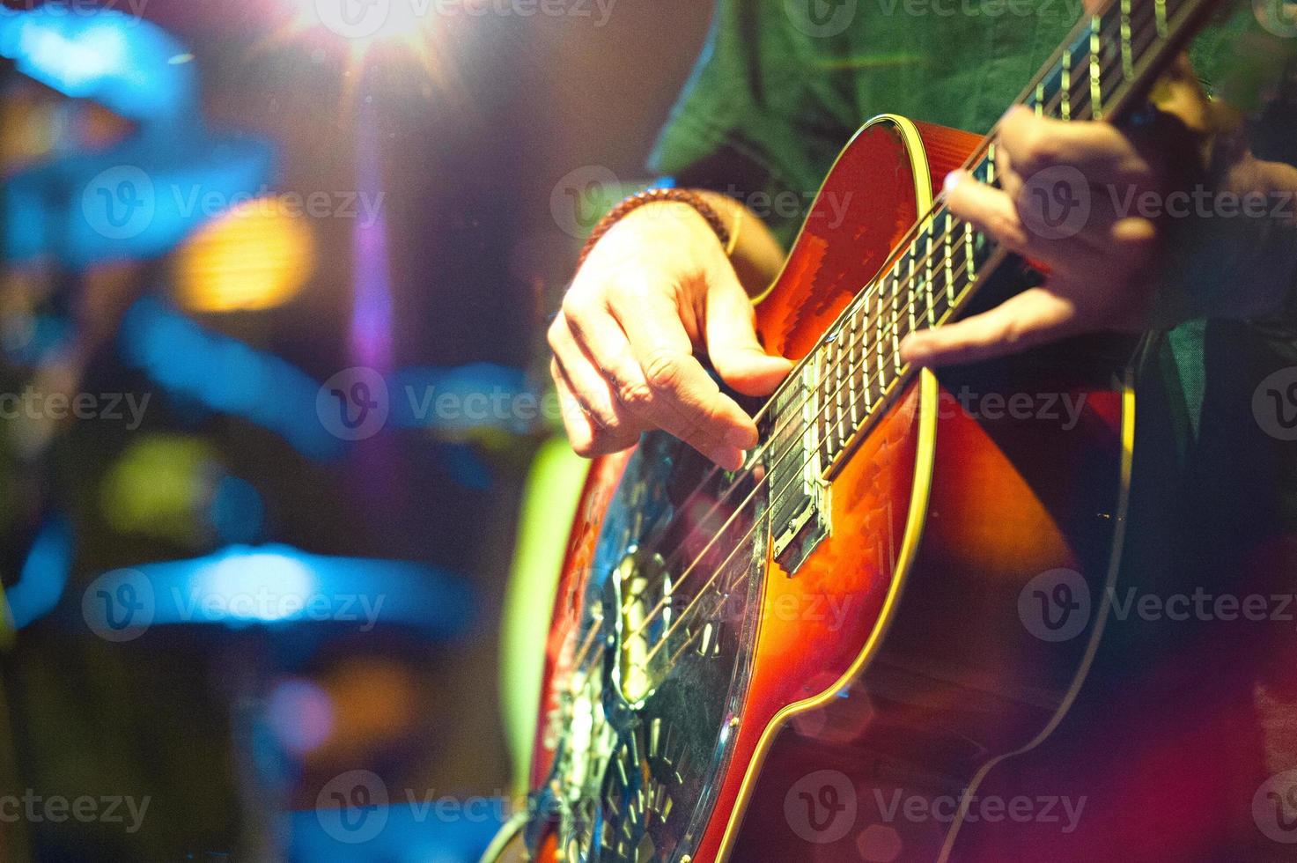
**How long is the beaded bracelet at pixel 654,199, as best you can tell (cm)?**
7.0

